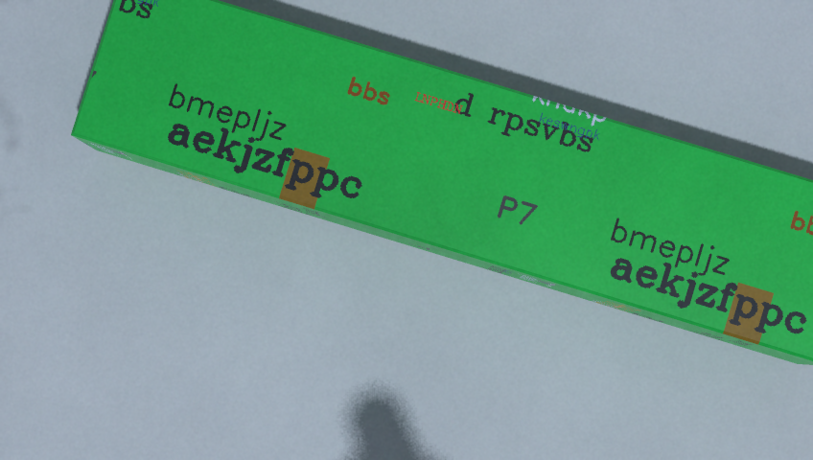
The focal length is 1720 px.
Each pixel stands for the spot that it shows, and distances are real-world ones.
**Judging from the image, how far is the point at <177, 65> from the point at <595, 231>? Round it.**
5 in

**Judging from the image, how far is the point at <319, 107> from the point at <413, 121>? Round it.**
1 in

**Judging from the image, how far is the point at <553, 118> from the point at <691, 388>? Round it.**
4 in

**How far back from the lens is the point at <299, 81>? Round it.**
18 in

